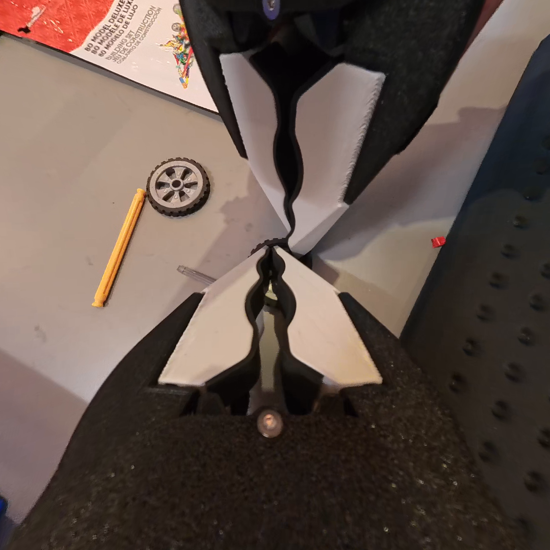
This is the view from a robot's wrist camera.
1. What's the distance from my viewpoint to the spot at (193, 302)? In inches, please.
Approx. 3.6 in.
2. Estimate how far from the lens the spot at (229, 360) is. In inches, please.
Approx. 2.7 in.
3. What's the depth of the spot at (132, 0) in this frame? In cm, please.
Approx. 20.7 cm.
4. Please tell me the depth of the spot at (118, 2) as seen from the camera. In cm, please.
Approx. 20.8 cm.
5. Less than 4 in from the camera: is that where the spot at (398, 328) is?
Nope.
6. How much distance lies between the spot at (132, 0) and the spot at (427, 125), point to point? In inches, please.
Approx. 11.1 in.
